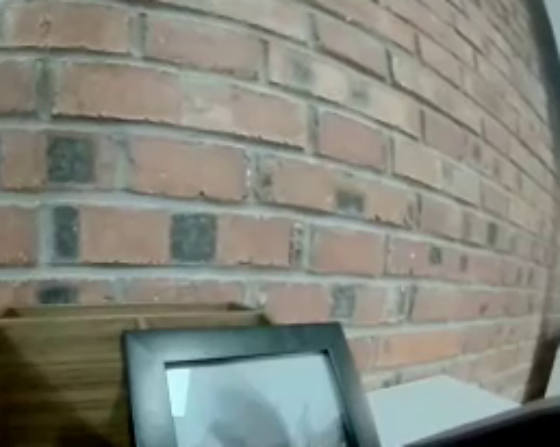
Tell me if pixel [313, 111] is farther away than pixel [248, 135]. (yes/no) Yes
Tell me if pixel [146, 409] is farther away than pixel [304, 46]. (yes/no) No
Tell me if pixel [176, 192] is farther away than pixel [14, 172]. (yes/no) Yes
How far is it from pixel [14, 172] over to pixel [248, 135]? Estimated: 20 centimeters.
